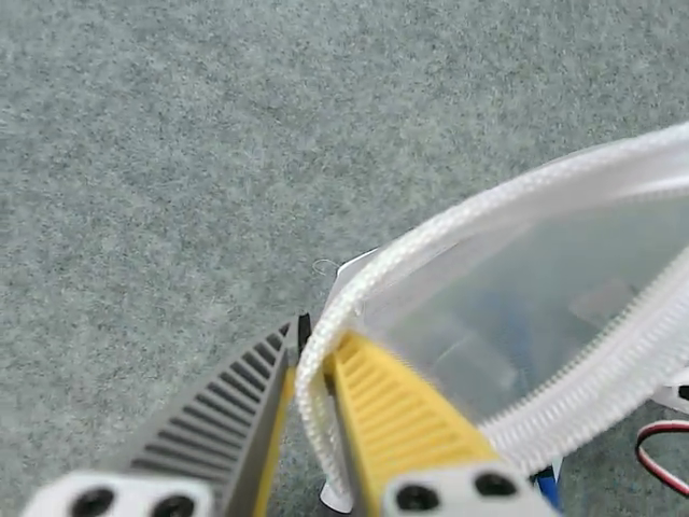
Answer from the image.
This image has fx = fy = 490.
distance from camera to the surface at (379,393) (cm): 10.1
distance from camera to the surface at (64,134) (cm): 27.0
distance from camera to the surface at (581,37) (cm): 31.0
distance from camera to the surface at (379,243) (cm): 29.3
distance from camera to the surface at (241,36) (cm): 28.2
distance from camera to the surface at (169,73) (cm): 27.7
